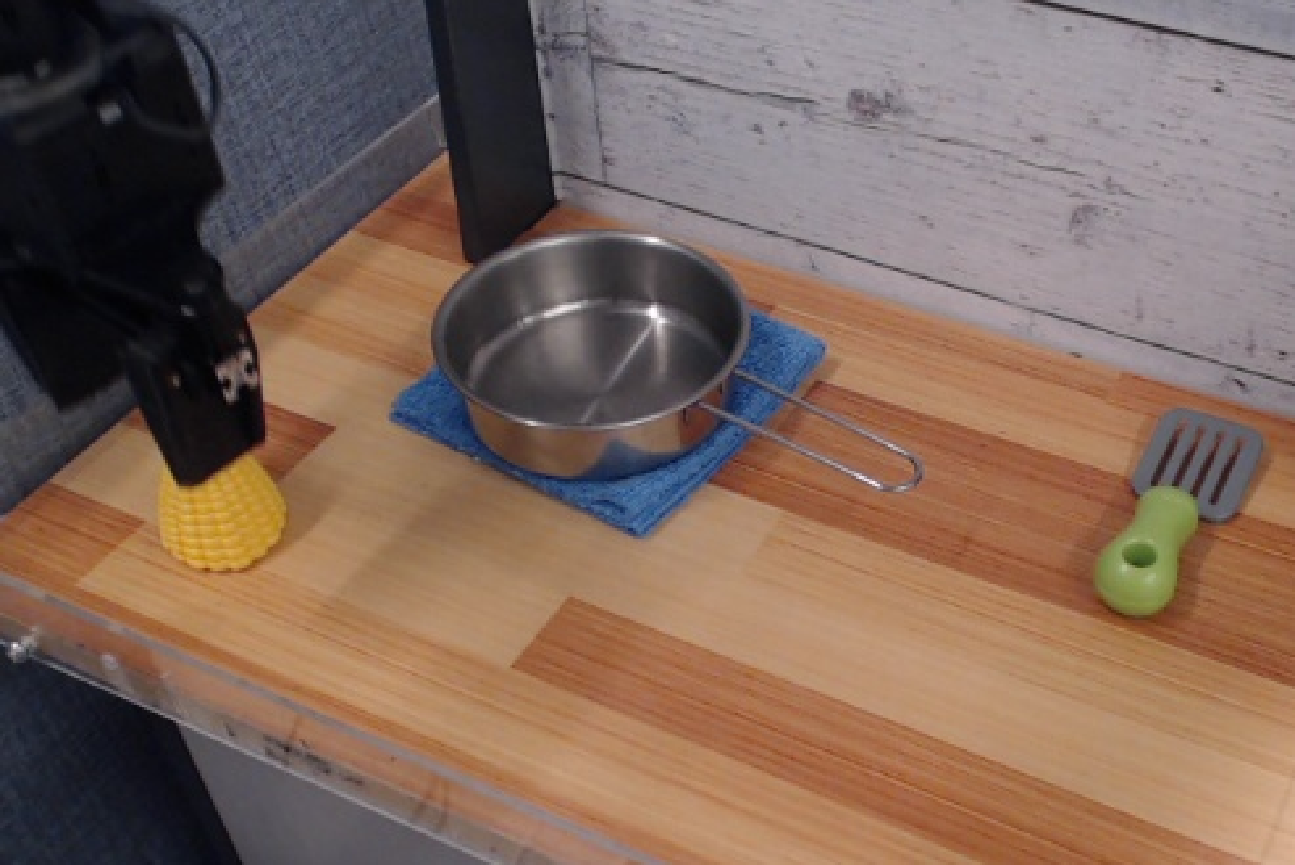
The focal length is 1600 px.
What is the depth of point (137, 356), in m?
0.378
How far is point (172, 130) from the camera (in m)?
0.383
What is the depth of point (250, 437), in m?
0.424
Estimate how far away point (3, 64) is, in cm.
34.6
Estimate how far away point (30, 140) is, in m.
0.354
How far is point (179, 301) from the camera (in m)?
0.365
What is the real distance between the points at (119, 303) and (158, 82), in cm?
5.6
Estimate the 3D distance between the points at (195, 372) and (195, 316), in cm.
1.9
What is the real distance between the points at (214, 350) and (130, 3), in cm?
8.2
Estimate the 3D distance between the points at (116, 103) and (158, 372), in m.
0.062
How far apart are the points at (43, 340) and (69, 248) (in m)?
0.060
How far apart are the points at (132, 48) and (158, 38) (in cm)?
0.7
